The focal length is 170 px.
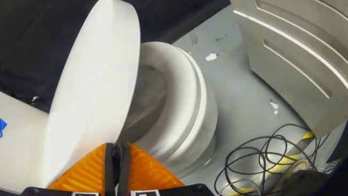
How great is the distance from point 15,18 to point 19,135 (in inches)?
30.48

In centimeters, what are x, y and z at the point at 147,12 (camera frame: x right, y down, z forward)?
(-13.0, -59.6, 93.7)

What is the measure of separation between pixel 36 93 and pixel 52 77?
24.5 cm

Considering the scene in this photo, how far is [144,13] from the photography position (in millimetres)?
930

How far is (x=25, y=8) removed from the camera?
52.7cm

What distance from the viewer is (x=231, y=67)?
2.658 ft

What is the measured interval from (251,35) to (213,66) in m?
0.446

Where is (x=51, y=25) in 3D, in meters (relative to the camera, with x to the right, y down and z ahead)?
(-0.660, -0.461, 0.696)

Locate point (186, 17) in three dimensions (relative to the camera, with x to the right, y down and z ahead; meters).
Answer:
(0.124, -0.623, 1.089)

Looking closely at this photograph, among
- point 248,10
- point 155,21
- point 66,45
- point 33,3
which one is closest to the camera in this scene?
point 248,10

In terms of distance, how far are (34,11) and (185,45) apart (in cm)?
94.2

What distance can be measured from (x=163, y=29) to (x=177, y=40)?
127 mm

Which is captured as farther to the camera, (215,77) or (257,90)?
(215,77)

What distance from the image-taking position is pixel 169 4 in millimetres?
956

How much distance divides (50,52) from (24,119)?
672 mm

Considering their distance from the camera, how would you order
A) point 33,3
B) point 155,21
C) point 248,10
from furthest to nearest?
point 155,21 > point 33,3 > point 248,10

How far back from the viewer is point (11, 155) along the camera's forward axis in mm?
280

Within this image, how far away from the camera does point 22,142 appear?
33.9 centimetres

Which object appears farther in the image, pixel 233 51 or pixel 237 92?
pixel 233 51

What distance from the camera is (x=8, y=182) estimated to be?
0.734 feet

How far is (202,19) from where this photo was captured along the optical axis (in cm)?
112.4

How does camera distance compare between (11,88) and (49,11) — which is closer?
(49,11)

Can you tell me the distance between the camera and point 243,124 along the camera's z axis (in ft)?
2.060
